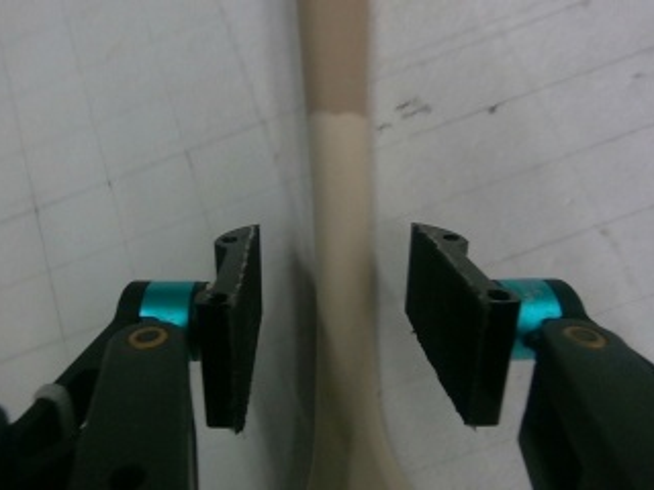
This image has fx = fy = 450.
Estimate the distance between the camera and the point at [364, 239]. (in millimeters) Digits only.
117
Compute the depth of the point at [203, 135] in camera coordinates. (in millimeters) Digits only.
126
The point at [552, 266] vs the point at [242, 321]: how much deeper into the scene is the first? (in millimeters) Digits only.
42
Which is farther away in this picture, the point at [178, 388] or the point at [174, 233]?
point at [174, 233]
